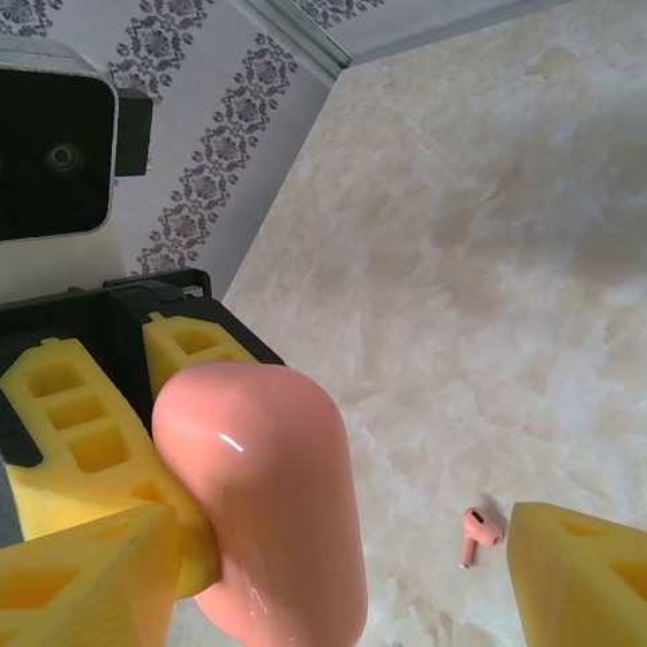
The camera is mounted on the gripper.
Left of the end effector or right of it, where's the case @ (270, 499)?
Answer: Compared with the jaws, the case @ (270, 499) is off to the left.
